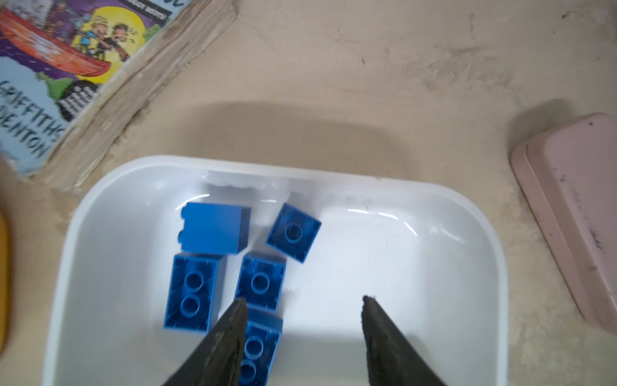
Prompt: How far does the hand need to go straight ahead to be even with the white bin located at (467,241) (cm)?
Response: 5 cm along the approach axis.

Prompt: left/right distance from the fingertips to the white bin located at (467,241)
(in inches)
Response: Maybe 4 in right.

